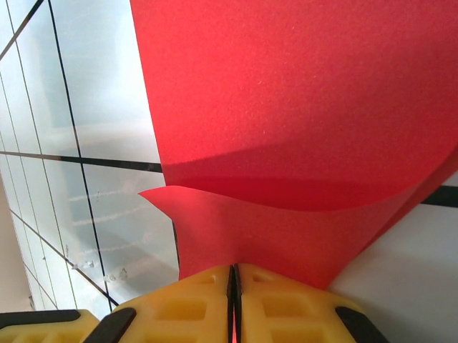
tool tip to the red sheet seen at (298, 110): 5.8 cm
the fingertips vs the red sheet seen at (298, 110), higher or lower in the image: lower
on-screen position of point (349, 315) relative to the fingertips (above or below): below
